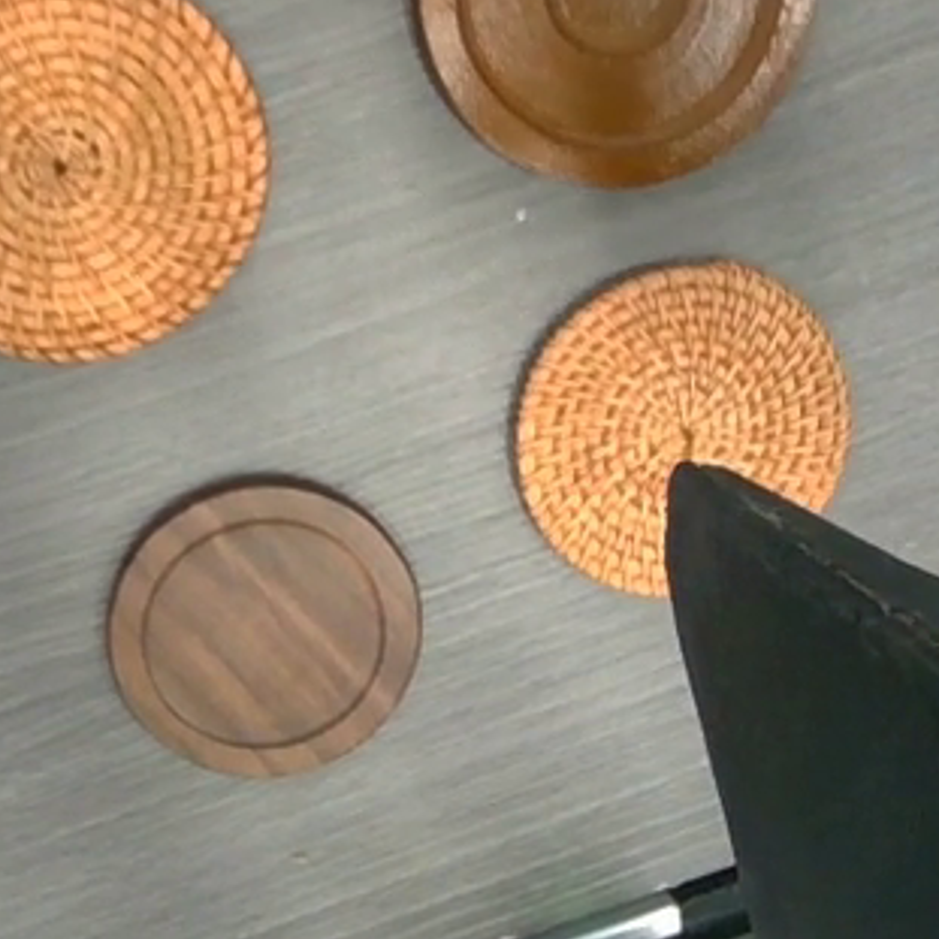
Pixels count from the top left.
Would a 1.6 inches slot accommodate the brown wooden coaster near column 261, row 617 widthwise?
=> nope
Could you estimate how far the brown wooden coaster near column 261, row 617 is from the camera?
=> ~14.7 inches
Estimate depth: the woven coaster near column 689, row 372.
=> ~14.7 inches
